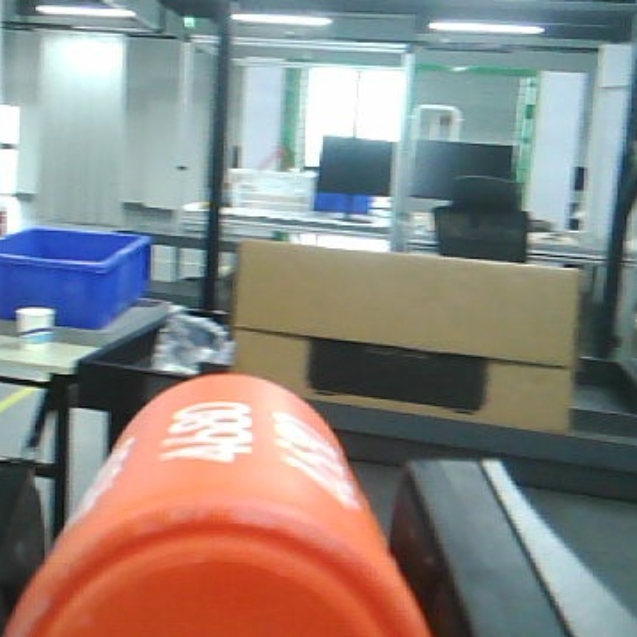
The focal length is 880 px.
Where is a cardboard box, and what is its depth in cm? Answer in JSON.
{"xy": [433, 336], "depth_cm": 115.2}
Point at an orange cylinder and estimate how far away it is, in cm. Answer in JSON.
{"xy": [217, 595], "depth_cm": 7.8}
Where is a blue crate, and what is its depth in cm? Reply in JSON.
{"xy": [43, 265], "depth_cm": 244.6}
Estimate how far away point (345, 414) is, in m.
1.178
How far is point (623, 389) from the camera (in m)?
1.862
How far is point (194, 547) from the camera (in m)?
0.078
